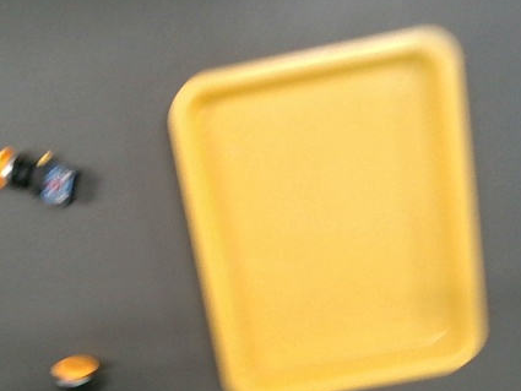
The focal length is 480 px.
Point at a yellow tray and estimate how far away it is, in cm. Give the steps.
Location: (323, 159)
Opposite edges: (307, 51), (373, 385)
Apparent span = sqrt((373 - 307)**2 + (385 - 51)**2) = 340 px
True span ~ 34.0 cm
Depth = focal length * true span / apparent span = 480 * 34.0 / 340 = 48.0 cm
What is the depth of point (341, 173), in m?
0.474
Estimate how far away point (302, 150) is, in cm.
47.0
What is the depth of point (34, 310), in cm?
51.4
